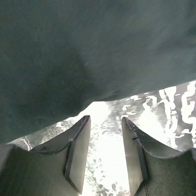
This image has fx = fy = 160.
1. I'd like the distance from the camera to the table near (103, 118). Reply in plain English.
Measured from the camera, the table near (103, 118) is 194 millimeters away.
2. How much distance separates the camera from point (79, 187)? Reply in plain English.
The camera depth at point (79, 187) is 96 millimeters.
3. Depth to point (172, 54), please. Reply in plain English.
From where the picture was taken, point (172, 54) is about 150 millimeters away.
